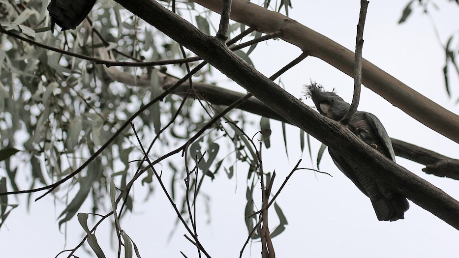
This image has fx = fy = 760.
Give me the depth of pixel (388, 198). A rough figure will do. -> 146 cm
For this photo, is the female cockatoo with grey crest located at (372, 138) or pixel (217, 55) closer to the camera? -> Pixel (217, 55)
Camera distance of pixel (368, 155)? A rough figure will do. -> 125 cm
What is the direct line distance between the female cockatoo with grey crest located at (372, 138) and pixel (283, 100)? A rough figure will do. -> 39 cm
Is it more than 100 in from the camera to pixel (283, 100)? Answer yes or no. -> No
